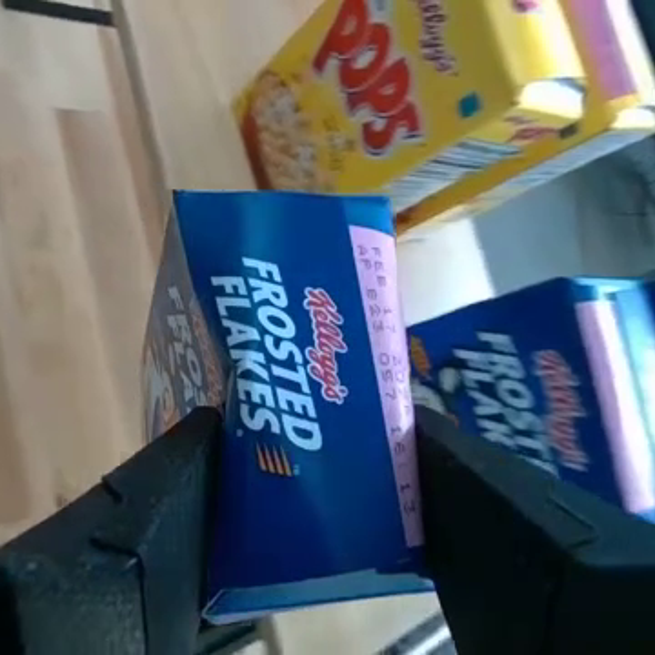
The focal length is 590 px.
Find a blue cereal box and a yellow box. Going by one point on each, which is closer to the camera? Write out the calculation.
Blue cereal box: at (277, 346), depth ≈ 9.6 cm
Yellow box: at (410, 90), depth ≈ 19.2 cm
Compare the depths: 9.6 < 19.2
Answer: blue cereal box
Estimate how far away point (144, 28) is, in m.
0.25
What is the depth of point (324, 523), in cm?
8.8
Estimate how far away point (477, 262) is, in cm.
34.4
